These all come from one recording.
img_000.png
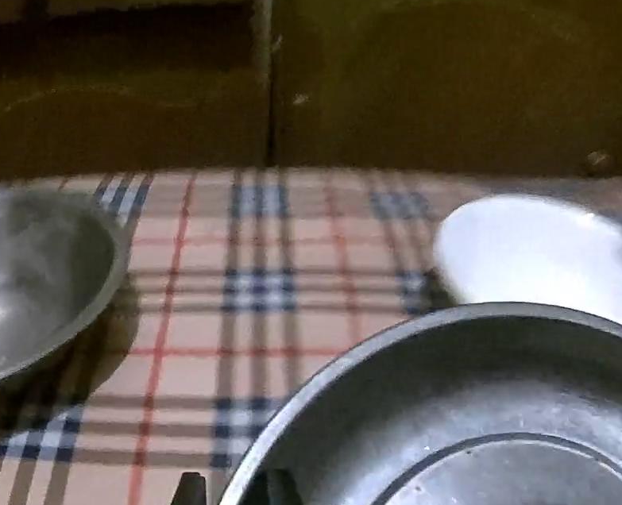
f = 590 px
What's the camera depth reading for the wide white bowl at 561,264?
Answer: 33.2 cm
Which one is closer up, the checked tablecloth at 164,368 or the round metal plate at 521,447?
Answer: the round metal plate
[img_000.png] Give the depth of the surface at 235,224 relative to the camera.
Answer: 39.1 cm
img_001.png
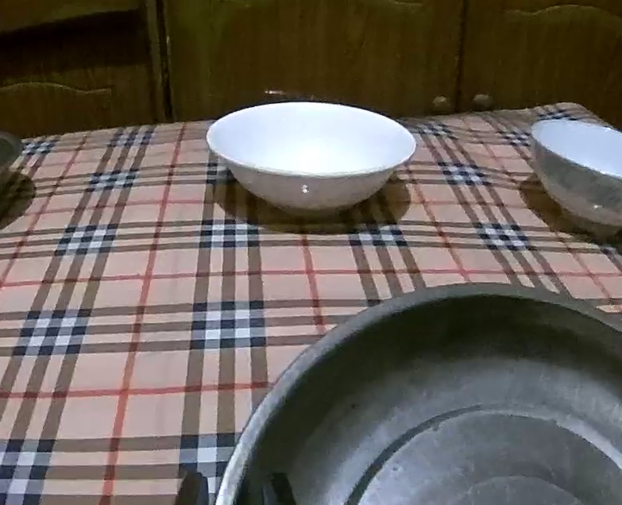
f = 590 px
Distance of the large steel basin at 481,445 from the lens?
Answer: 20.0 cm
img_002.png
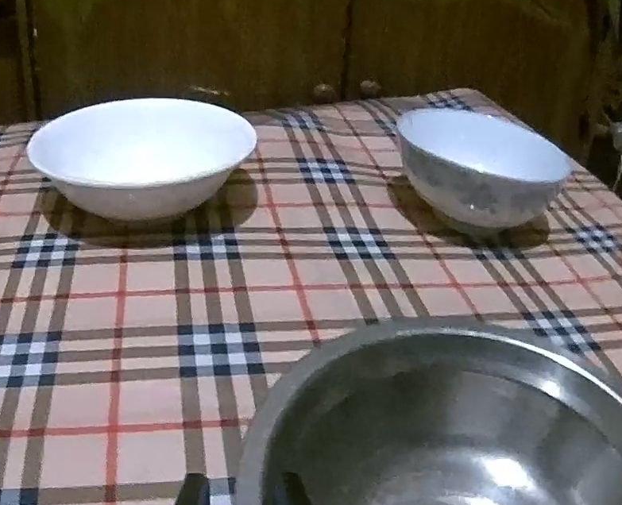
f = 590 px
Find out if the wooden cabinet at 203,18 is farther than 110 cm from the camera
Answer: no
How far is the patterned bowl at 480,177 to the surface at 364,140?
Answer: 20.0 cm
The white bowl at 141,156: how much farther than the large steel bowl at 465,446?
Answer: 19.4 cm
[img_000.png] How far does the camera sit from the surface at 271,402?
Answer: 26.6 cm
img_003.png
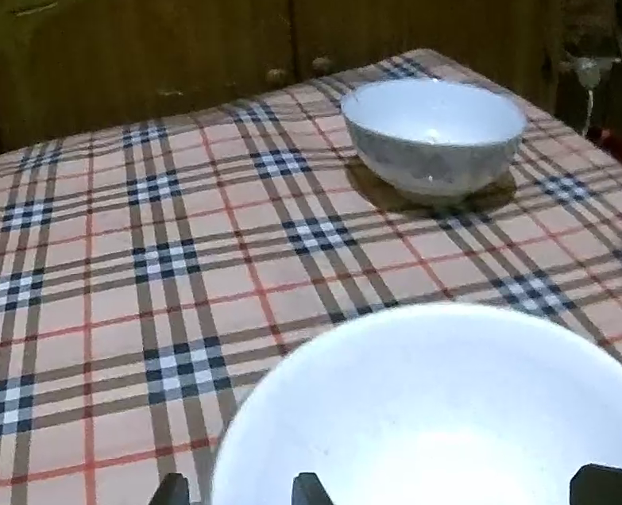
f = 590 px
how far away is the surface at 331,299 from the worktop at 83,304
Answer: 14.5 cm
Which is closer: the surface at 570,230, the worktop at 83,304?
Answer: the worktop at 83,304
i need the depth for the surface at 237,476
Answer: 15.7 cm
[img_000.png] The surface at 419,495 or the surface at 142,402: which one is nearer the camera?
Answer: the surface at 419,495
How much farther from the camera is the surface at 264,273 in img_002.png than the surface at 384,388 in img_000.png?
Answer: 15.7 cm
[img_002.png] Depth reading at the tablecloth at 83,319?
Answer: 29.3 cm
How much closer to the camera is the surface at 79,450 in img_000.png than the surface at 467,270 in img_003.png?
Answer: 11.7 cm
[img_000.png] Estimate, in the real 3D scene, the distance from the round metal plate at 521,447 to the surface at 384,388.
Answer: 5.6 cm
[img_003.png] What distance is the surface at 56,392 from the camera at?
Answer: 27.1 cm
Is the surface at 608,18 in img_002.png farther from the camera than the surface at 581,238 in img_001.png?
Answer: yes
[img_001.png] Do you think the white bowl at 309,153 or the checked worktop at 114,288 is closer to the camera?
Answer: the checked worktop
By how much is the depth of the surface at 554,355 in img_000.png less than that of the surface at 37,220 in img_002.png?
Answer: 17.7 cm
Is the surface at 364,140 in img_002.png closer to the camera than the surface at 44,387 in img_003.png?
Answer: no
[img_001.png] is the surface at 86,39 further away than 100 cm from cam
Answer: no
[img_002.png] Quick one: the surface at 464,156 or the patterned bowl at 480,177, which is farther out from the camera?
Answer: the surface at 464,156
